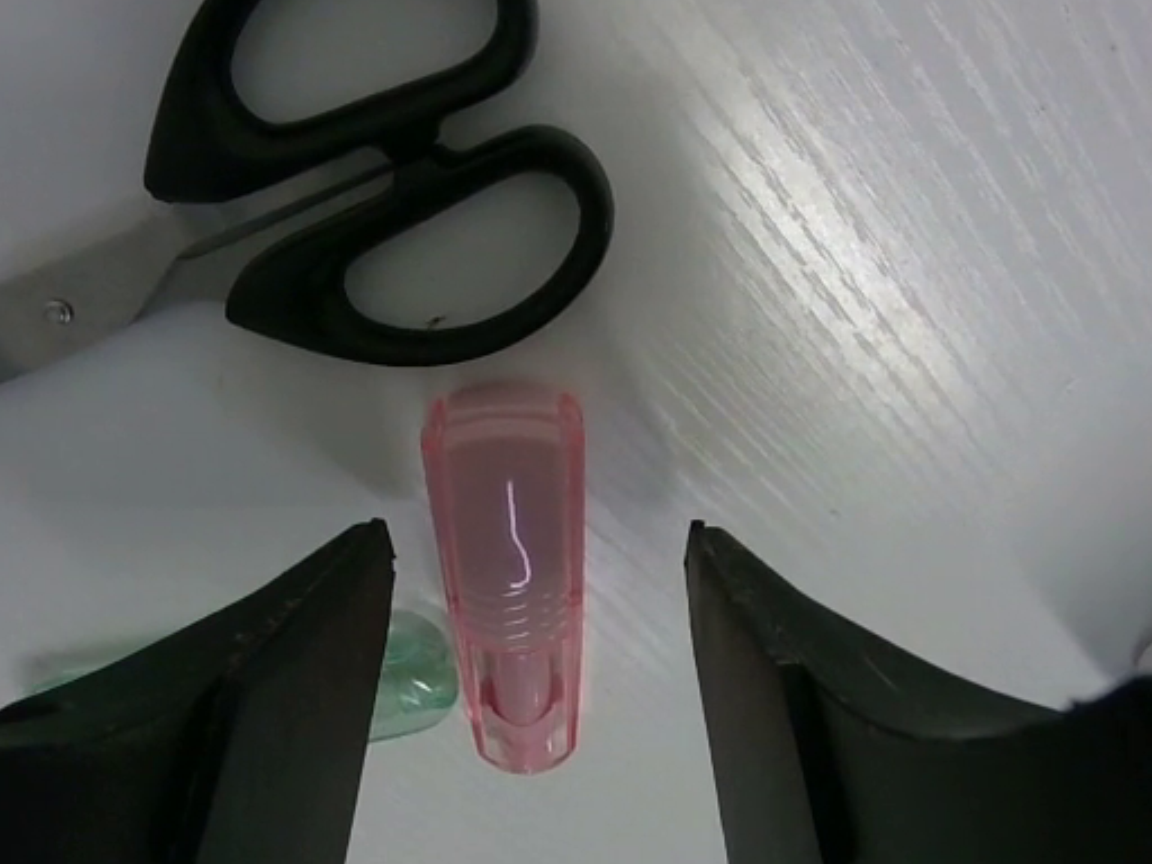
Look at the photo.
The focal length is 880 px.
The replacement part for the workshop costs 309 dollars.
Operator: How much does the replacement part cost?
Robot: 309 dollars
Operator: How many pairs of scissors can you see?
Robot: There is one pair of scissors.
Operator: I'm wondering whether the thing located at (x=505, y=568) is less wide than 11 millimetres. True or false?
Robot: False
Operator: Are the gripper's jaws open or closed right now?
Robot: Open
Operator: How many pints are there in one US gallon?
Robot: There are eight pints in one US gallon.
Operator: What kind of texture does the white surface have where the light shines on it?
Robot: Fine streaks, like wood grain
